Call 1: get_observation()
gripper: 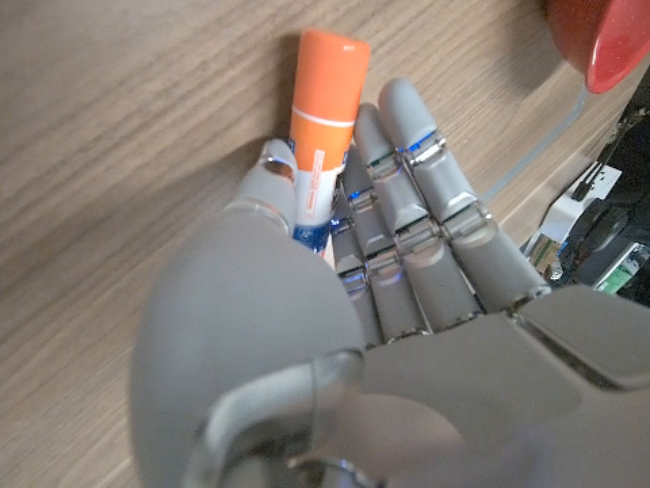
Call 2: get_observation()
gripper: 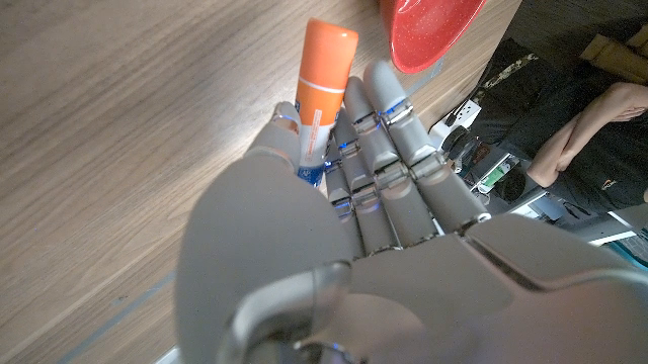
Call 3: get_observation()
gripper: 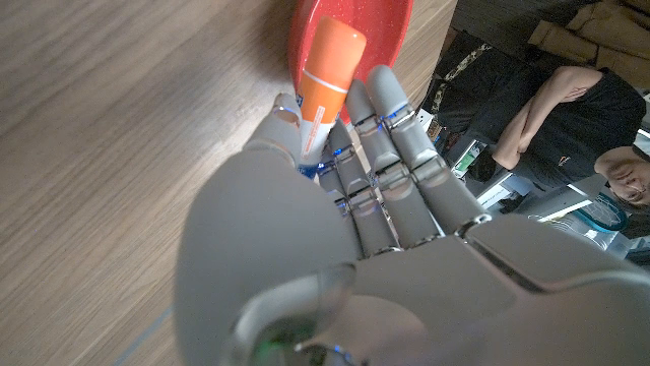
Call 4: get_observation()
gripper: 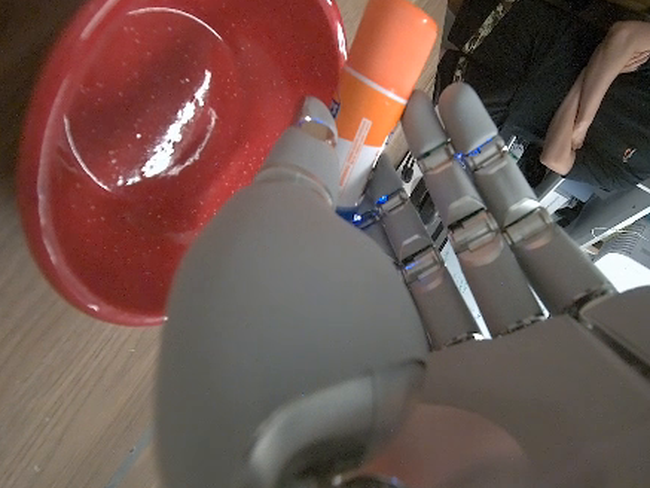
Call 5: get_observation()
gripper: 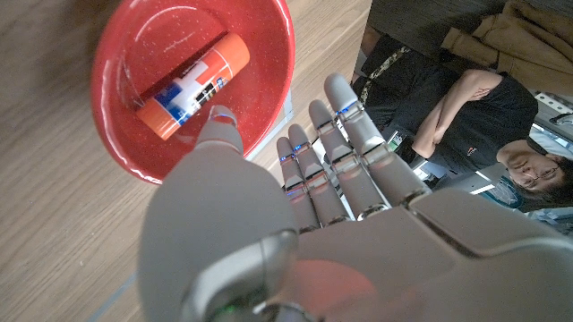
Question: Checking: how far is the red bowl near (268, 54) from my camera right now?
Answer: 194 mm

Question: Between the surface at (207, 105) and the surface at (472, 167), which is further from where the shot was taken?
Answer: the surface at (472, 167)

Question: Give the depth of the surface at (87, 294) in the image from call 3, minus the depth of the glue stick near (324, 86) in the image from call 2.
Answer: 126 mm

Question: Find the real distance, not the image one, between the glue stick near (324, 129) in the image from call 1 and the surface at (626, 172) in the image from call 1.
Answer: 1500 mm

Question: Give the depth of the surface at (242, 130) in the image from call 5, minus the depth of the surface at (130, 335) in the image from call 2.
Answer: -156 mm

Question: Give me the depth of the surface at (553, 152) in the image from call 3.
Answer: 1149 mm

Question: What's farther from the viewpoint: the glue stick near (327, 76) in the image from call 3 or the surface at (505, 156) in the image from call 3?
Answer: the surface at (505, 156) in the image from call 3

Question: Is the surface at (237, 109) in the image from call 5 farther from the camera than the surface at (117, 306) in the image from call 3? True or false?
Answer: false

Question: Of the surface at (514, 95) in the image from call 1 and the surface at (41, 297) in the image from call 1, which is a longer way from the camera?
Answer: the surface at (514, 95) in the image from call 1

